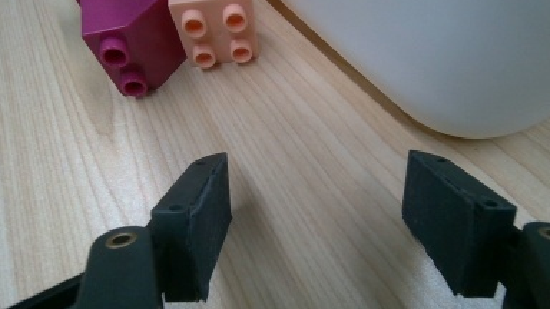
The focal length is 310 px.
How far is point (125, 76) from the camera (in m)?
0.122
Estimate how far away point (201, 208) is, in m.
0.065
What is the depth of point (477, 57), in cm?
8.6
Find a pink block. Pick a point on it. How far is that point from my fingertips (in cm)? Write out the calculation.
Where the fingertips would meet: at (316, 169), depth ≈ 11.2 cm
Pink block: at (208, 3), depth ≈ 11.7 cm
Forward = object depth - fingertip depth = 11.7 - 11.2 = 0.5 cm
Right of the fingertips ≈ -4.0 cm
Down from the fingertips ≈ -6.3 cm
Straight-line distance = sqrt(forward^2 + right^2 + down^2) = sqrt(0.5^2 + (-4.0)^2 + (-6.3)^2) = 7.5 cm
